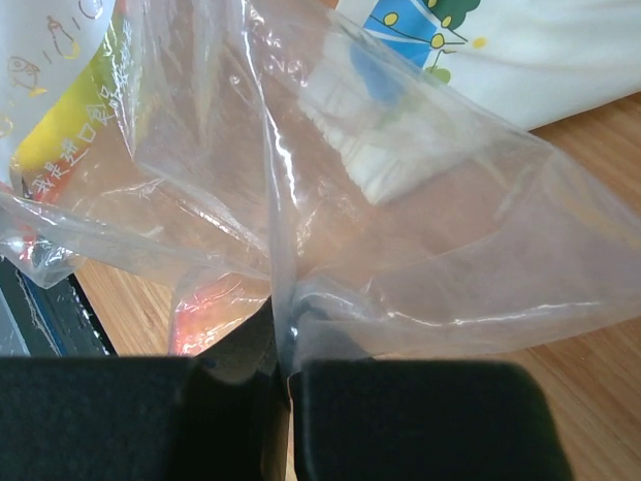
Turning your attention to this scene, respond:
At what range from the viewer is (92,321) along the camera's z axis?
35.7 centimetres

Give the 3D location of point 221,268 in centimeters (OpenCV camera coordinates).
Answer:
(-5.8, 1.7, 23.6)

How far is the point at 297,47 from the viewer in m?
0.20

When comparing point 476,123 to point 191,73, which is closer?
point 476,123

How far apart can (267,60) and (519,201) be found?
140mm

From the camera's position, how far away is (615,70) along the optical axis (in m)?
0.14

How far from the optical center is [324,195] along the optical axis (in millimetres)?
201

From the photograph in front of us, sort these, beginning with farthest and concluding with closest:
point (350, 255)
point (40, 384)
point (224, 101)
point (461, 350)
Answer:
point (224, 101), point (350, 255), point (461, 350), point (40, 384)

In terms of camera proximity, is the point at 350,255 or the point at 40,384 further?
the point at 350,255

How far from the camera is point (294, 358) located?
79 millimetres

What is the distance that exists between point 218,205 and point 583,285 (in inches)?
7.00

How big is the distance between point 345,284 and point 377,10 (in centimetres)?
12.3

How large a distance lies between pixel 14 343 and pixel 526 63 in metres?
0.54

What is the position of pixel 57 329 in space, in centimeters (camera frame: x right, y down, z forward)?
(-26.2, 8.9, 39.2)

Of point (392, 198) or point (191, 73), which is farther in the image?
point (191, 73)

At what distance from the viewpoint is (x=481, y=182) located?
170 millimetres

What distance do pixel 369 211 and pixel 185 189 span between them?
112mm

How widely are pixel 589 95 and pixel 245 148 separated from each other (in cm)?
15.7

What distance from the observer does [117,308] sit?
1.090 ft

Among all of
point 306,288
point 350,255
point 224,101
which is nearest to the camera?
point 306,288

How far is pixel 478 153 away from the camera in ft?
0.55

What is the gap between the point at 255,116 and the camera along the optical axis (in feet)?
0.70

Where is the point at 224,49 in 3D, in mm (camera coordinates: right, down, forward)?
(-52, -104, 215)
